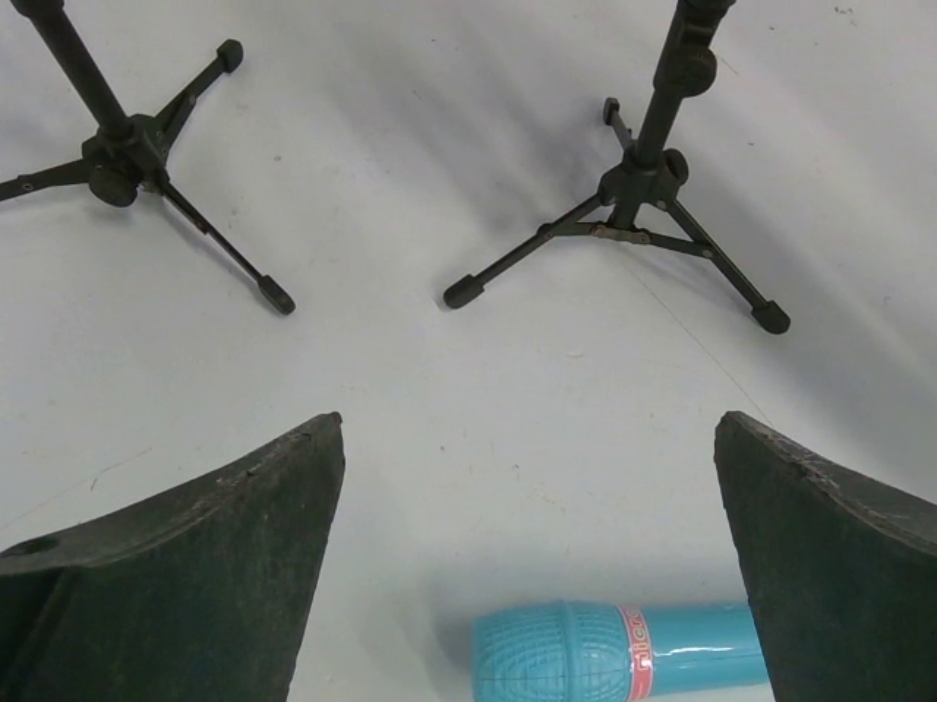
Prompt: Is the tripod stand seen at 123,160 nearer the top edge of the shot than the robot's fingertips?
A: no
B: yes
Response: B: yes

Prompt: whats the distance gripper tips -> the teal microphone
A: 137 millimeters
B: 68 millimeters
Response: A: 137 millimeters

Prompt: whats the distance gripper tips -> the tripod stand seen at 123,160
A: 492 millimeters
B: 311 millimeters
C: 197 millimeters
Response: B: 311 millimeters

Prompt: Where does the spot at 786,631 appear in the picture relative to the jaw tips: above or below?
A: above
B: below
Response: B: below

